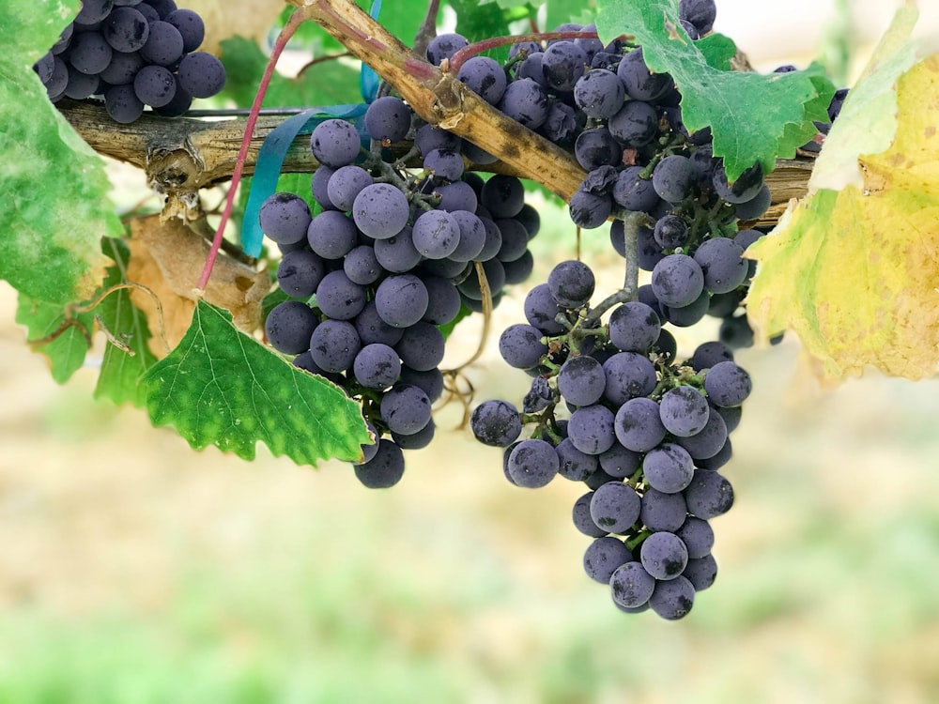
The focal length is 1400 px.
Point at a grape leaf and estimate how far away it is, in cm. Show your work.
Pixel: (248, 397)
Endpoints: (158, 363), (368, 440)
Size in pixels = √((368 − 158)² + (440 − 363)²) = 224 px
Physical size ≈ 6.3 cm
Distance = focal length × physical size / size in pixels = 1400 × 6.3 / 224 = 39.4 cm
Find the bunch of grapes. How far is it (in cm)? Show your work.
Pixel: (390, 267)
Endpoints: (361, 482), (412, 113)
Size in pixels = √((412 − 361)² + (482 − 113)²) = 373 px
Physical size ≈ 10.4 cm
Distance = focal length × physical size / size in pixels = 1400 × 10.4 / 373 = 39.0 cm
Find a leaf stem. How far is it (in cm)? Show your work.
Pixel: (247, 143)
Endpoints: (199, 292), (295, 10)
Size in pixels = √((295 − 199)² + (292 − 10)²) = 298 px
Physical size ≈ 8.2 cm
Distance = focal length × physical size / size in pixels = 1400 × 8.2 / 298 = 38.5 cm
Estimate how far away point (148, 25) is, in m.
0.41
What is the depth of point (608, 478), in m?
0.39
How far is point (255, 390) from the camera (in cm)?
39.5
